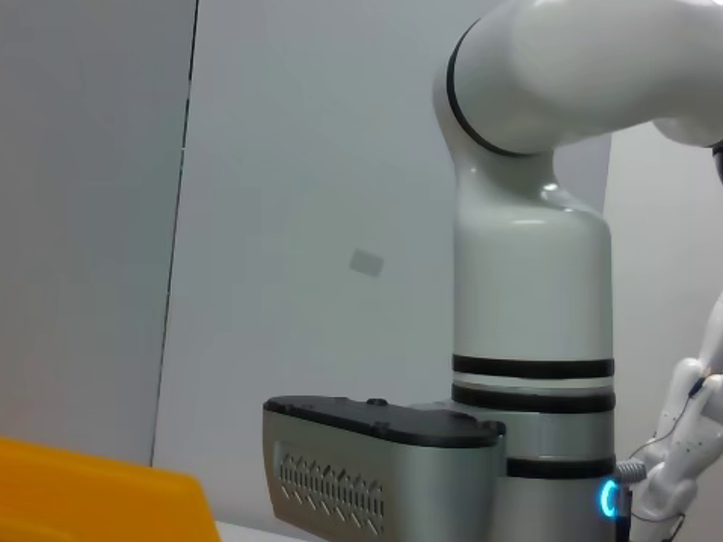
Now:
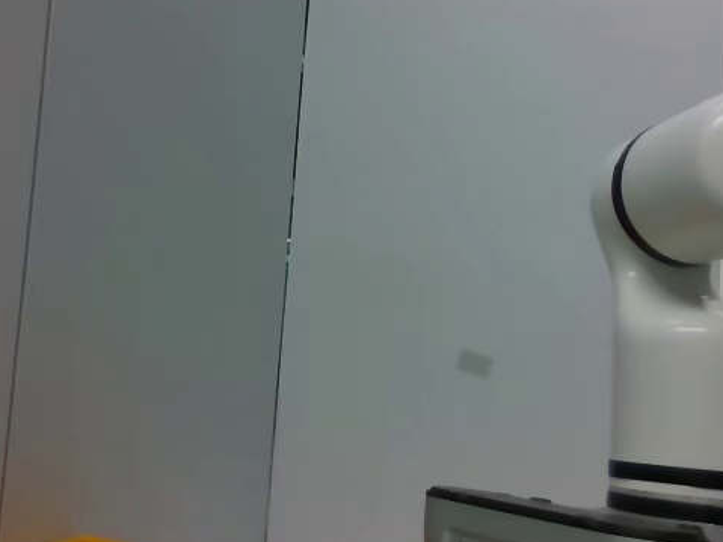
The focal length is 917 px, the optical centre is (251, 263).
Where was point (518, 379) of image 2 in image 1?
[406, 279]
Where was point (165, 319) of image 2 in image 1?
[47, 209]
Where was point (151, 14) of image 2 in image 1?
out of view
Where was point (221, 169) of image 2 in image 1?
[110, 54]
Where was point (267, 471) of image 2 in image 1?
[156, 370]
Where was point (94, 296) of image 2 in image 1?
out of view
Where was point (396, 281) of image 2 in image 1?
[291, 180]
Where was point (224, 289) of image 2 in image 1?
[112, 182]
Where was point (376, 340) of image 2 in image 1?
[269, 239]
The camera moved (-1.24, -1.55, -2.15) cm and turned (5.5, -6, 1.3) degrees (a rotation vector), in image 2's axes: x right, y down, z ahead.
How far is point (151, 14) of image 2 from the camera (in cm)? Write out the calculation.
In image 1: out of view, so can't triangulate
Depth ~ 71.5 cm
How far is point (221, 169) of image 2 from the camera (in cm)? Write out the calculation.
In image 1: (110, 54)
Lens distortion: small
Without the rotation = (110, 54) rotated by (-5.5, 6, -1.3) degrees = (205, 149)
Parallax in y = 149 - 169 = -20 px
Pixels from centre = 149 - 263 = -114 px
Depth = (focal length * move down - pixels from centre * move ahead) / parallax = (917 * (-1.55) - (-114) * (-2.15)) / (-20) = (-1421.35 - 245.1) / (-20) = -1666.45 / (-20) = 83.3 cm
